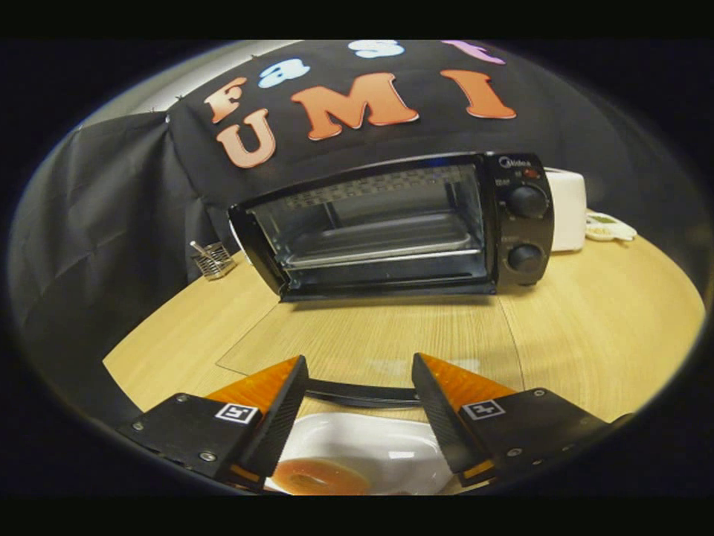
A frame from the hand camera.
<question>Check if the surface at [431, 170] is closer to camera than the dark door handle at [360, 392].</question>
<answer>No</answer>
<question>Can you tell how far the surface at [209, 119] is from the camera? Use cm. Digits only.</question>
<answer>67</answer>
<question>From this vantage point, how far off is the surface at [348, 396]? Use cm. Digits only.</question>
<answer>17</answer>
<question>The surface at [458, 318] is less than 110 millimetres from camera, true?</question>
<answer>No</answer>
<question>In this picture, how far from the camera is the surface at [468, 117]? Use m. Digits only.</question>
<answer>0.51</answer>
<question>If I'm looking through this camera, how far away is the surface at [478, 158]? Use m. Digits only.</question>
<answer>0.18</answer>
